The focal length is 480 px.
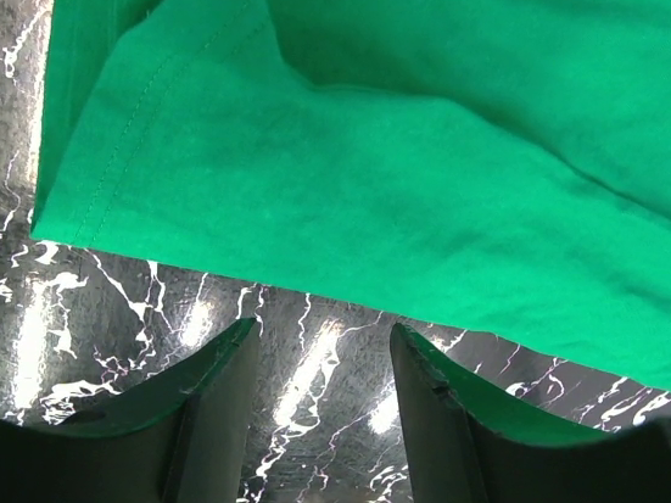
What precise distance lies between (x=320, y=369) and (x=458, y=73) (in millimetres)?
184

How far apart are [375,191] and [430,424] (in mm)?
119

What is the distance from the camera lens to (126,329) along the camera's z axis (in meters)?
0.235

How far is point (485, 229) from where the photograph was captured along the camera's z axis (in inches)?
8.74

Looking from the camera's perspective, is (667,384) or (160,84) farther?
(667,384)

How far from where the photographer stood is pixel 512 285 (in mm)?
248

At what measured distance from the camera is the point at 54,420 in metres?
0.265

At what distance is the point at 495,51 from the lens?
17.8 cm

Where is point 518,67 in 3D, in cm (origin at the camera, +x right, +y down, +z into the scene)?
(7.0, -7.0, 18.4)

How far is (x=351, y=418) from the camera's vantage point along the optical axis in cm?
32.9

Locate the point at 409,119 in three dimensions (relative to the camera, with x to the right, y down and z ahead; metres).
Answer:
(0.026, -0.047, 0.171)

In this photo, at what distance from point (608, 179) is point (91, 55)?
218mm

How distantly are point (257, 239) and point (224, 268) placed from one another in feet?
0.070

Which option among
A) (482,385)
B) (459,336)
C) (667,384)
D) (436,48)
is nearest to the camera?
(482,385)

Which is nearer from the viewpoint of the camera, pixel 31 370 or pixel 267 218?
pixel 267 218

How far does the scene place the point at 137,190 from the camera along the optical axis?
6.62 inches

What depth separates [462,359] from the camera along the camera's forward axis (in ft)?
1.021

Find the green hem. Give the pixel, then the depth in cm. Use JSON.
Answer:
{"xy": [305, 277], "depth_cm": 21.7}
